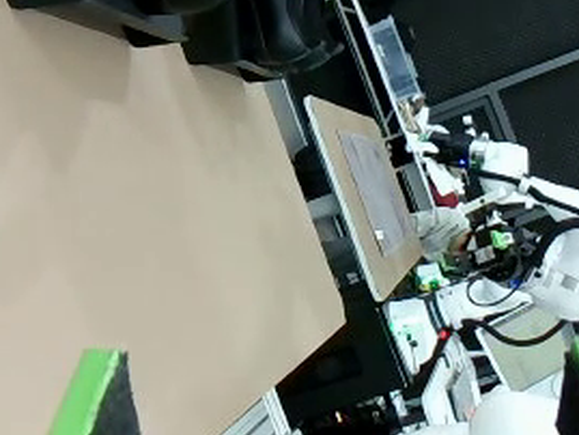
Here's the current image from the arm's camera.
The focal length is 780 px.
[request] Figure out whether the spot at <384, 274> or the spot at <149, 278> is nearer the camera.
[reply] Looking at the spot at <149, 278> and the spot at <384, 274>, the camera sits closer to the spot at <149, 278>.
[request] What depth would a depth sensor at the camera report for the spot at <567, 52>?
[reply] The camera is separated from the spot at <567, 52> by 4.64 metres.
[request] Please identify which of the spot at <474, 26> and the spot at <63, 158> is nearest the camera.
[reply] Weighing the spot at <474, 26> against the spot at <63, 158> for camera distance, the nearer is the spot at <63, 158>.
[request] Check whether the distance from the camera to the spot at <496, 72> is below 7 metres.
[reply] Yes
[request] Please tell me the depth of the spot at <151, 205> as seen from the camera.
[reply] By my estimate, the spot at <151, 205> is 0.73 metres from the camera.
